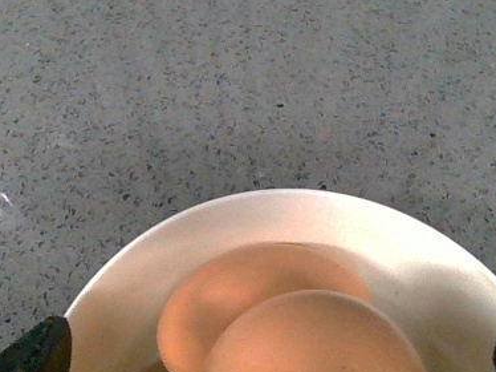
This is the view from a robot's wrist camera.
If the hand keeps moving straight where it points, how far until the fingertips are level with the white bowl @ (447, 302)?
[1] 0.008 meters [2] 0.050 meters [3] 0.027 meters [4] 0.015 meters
[3]
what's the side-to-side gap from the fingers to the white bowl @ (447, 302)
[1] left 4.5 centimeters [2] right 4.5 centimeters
[2]
